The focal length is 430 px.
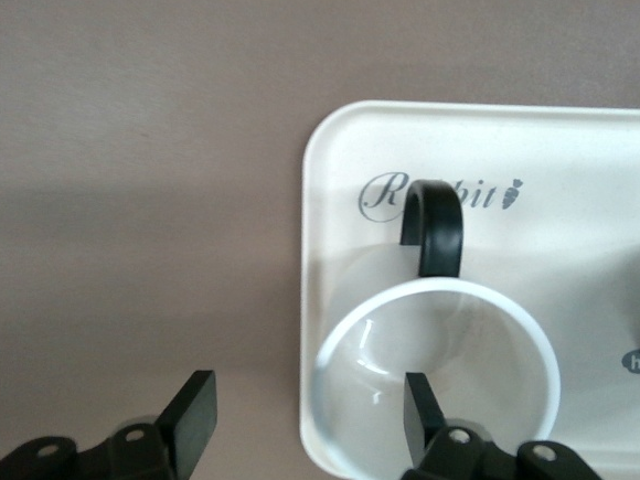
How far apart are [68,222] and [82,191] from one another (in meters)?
0.020

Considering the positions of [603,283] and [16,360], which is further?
[16,360]

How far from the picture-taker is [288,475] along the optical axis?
0.272 metres

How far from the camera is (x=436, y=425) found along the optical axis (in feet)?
0.392

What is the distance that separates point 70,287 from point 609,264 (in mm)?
308

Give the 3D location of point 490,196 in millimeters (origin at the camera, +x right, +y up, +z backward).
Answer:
(90, 23, -223)

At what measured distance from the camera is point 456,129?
0.217 metres

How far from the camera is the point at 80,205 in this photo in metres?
0.244

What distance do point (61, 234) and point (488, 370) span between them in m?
0.246

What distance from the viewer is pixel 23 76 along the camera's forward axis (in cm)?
23.1

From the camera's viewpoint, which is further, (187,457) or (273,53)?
(273,53)

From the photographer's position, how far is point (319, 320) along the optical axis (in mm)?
243

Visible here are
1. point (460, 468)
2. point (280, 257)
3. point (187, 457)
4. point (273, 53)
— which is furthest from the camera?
point (280, 257)

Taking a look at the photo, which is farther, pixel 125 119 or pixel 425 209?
pixel 125 119

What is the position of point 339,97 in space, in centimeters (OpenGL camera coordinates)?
(1.0, 7.4, -22.3)

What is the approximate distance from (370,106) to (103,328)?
0.201 m

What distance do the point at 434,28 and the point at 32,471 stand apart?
23.1cm

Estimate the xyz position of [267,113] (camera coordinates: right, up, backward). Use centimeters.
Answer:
(-2.7, 6.7, -22.7)

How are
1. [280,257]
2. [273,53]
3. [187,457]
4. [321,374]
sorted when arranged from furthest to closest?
[280,257] → [273,53] → [321,374] → [187,457]

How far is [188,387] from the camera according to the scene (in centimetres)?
14.2

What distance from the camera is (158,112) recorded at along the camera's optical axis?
23.0 cm

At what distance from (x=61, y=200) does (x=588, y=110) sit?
286 mm

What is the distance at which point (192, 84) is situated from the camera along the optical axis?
0.226m
